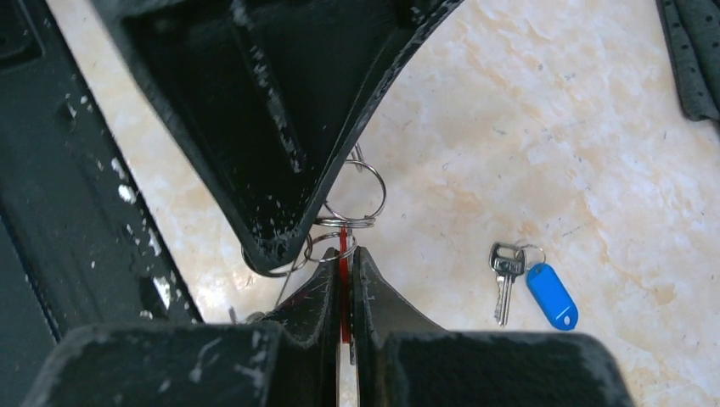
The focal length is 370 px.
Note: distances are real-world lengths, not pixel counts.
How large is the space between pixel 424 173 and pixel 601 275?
14.4cm

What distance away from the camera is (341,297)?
0.100 metres

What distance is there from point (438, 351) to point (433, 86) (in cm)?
25.3

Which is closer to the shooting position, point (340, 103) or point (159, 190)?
point (340, 103)

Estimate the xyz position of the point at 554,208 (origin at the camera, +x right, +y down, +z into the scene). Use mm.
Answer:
(137, 2, 258)

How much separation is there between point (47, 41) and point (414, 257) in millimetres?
260

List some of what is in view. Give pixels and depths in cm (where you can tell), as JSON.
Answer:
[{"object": "red-headed key", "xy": [344, 242]}, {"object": "rings", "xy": [355, 222]}, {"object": "blue-tagged key", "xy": [553, 295], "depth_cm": 23.9}]

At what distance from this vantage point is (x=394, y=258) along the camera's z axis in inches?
9.10

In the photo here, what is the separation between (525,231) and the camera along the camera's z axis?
25.1cm

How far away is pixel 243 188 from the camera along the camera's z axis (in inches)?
3.58

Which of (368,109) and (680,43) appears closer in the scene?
(368,109)

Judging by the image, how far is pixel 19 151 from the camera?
0.202 meters

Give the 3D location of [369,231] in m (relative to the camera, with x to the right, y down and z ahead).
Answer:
(0.006, 0.016, 0.232)

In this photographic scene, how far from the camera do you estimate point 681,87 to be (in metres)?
0.296

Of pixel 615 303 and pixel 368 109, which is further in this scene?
pixel 615 303

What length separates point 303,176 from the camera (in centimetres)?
9.6

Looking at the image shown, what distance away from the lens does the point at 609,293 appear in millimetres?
253

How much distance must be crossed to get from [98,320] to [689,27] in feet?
1.543
